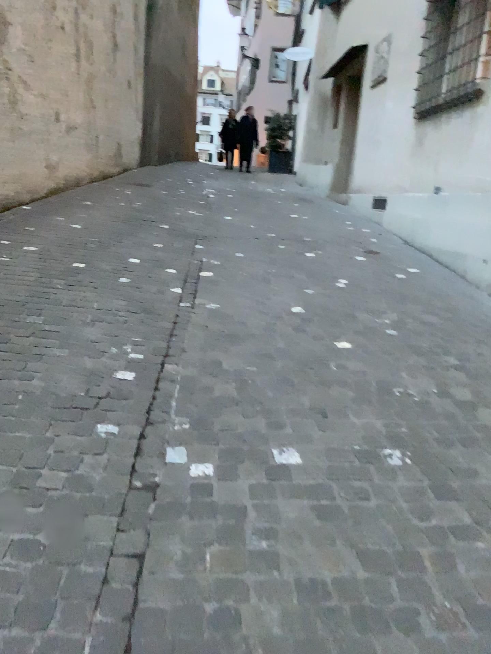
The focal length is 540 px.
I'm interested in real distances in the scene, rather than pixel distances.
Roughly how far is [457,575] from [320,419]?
36.3 inches

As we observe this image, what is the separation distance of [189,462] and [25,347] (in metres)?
1.29

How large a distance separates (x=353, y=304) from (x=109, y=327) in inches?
71.0

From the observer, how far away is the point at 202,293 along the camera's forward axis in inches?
159

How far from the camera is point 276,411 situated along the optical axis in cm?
247

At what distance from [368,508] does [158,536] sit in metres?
0.72

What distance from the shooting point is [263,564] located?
1598 mm

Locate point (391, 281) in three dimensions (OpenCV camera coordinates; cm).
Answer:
(127, -34, 470)

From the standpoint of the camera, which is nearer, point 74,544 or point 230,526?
point 74,544

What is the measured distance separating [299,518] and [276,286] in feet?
8.89

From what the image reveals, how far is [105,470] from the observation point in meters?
1.98

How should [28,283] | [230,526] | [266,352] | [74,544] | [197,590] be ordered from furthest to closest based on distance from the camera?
1. [28,283]
2. [266,352]
3. [230,526]
4. [74,544]
5. [197,590]

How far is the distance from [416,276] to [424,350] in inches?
71.9

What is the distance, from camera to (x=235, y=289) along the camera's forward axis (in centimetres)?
421

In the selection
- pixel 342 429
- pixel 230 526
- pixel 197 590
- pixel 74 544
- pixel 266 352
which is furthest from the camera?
pixel 266 352

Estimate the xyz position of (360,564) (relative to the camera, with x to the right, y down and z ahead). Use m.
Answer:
(0.35, 0.74, 1.62)

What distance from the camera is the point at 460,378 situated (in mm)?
2908

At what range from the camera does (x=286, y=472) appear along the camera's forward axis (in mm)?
2033

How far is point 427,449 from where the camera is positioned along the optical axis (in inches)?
88.0

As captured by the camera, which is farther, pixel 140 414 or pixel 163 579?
pixel 140 414

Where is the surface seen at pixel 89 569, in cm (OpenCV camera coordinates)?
(-44, 71, 154)

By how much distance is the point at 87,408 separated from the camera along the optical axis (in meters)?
2.36
